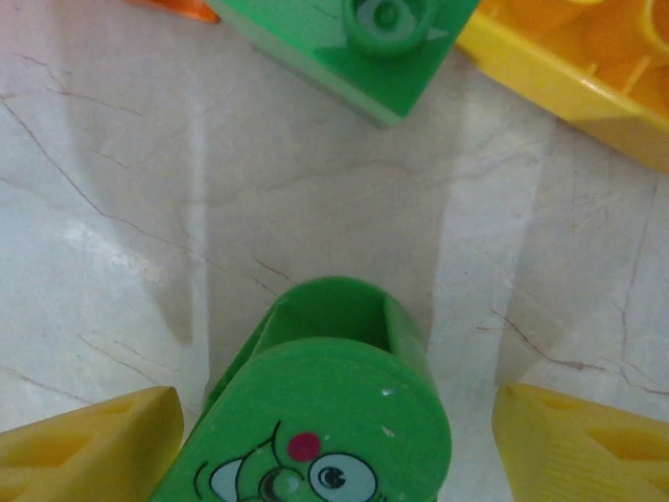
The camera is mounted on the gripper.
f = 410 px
Which half of a non-mirrored copy of this photo contains the yellow studded brick at (570, 73), right or left?
Answer:
right
If someone looks at a mirrored copy of this photo, which side, right or left, should they search for the yellow studded brick at (570, 73)?
Answer:
left
